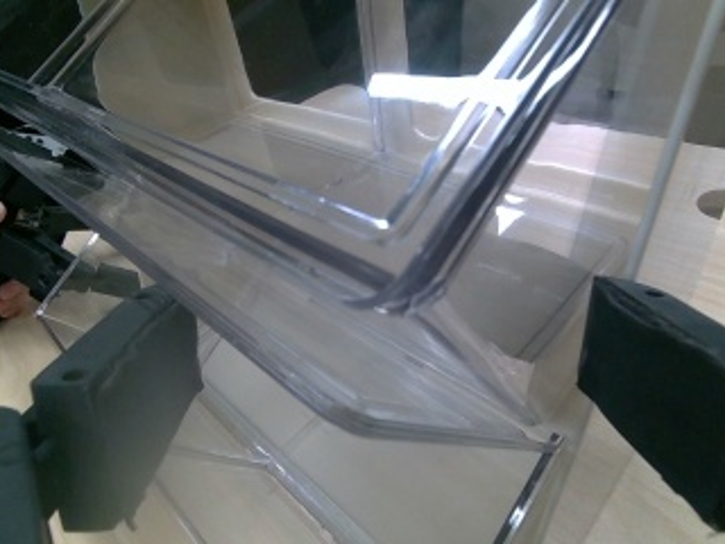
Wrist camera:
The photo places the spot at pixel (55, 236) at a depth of 15 inches.
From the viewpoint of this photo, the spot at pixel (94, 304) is 14 inches away.
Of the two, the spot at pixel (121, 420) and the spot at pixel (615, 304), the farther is the spot at pixel (615, 304).
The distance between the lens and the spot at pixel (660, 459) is 3 inches.
